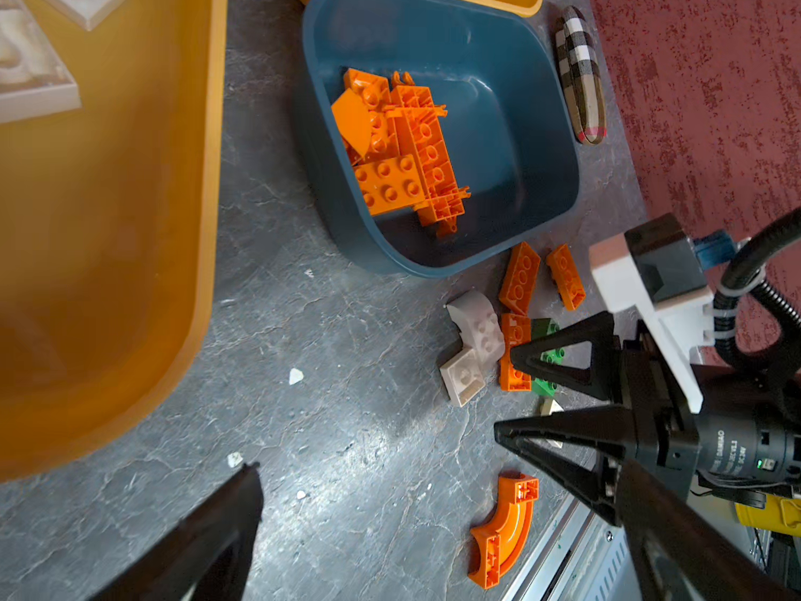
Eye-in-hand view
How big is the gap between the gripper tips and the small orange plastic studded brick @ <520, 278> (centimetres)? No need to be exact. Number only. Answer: 27
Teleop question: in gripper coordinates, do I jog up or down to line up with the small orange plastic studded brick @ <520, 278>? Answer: down
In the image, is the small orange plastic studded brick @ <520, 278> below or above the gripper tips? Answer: above
